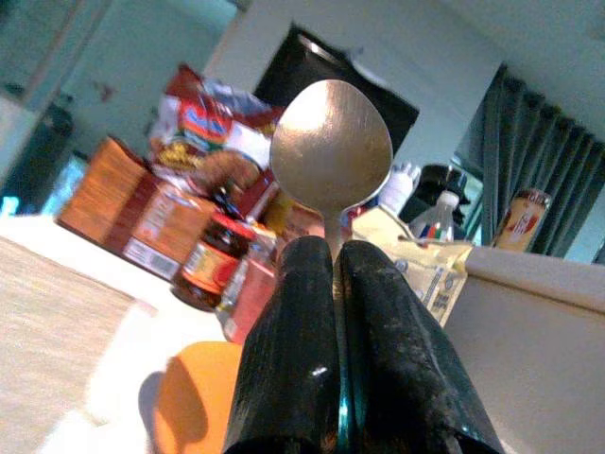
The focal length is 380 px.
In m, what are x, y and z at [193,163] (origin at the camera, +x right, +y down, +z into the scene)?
(-0.136, -0.074, 0.478)

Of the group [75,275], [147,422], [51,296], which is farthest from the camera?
[75,275]

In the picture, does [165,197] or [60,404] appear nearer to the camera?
[60,404]

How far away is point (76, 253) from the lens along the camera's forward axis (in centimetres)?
39.4

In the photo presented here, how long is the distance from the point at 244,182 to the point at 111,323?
0.820 feet

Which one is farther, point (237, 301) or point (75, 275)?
point (237, 301)

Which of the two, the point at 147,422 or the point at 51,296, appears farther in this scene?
the point at 51,296

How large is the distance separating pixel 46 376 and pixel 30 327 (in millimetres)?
48

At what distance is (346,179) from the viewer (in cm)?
12.8

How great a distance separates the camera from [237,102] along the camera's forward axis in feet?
1.80

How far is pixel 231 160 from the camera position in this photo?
47.3 cm

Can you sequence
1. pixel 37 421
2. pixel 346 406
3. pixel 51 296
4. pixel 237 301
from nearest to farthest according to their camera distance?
pixel 346 406 → pixel 37 421 → pixel 51 296 → pixel 237 301

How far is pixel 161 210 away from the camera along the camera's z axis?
462 millimetres

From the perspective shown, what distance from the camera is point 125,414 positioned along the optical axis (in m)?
0.18

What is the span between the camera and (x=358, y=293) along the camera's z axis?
0.07 m

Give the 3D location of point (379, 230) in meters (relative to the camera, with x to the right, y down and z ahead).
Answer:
(0.105, 0.011, 0.517)

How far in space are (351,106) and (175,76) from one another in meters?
0.43

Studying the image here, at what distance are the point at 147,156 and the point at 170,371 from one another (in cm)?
32.0

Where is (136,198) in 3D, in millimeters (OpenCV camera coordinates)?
(-199, -29, 458)

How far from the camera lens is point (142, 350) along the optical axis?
0.26 m

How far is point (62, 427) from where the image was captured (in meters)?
0.15

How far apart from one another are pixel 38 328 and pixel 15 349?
29 millimetres

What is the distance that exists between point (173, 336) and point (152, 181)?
219mm
